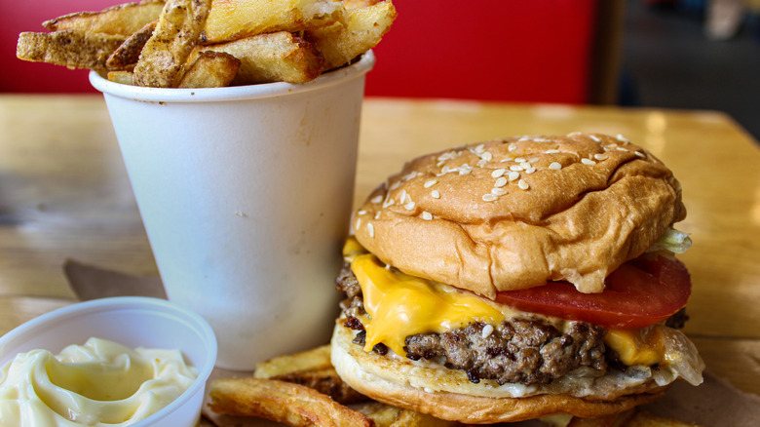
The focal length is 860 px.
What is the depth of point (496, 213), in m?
0.26
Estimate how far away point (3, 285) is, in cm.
36.4
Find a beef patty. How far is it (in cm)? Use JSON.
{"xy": [500, 345], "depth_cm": 26.1}
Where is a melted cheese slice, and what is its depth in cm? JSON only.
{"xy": [457, 309], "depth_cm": 26.9}
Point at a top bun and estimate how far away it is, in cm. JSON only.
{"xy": [521, 213], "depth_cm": 26.1}
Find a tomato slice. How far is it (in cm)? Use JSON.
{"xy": [619, 297], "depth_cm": 26.5}
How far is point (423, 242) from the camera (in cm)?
27.0
